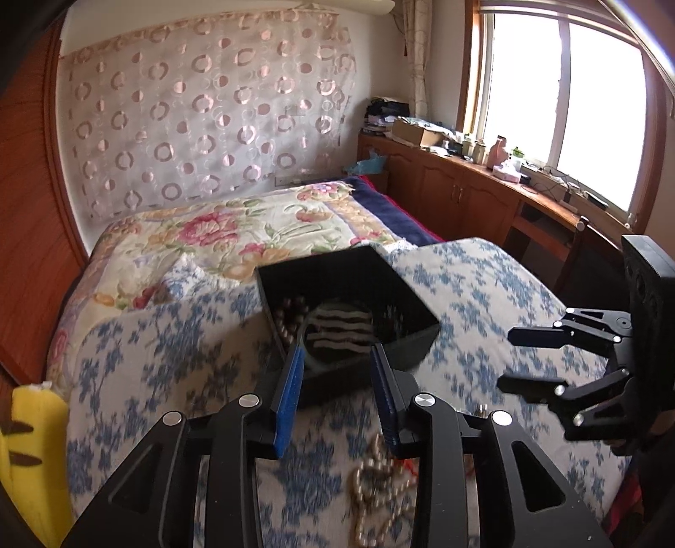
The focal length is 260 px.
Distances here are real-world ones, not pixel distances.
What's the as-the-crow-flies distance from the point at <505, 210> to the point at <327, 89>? 62.4 inches
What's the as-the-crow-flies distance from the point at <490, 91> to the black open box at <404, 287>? 82.7 inches
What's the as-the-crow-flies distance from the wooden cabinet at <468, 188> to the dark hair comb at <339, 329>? 56.2 inches
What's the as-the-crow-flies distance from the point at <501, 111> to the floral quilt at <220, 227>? 79.3 inches
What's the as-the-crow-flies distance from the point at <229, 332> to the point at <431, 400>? 8.8 inches
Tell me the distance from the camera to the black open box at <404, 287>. 9.3 inches
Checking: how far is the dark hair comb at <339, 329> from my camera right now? 9.2 inches
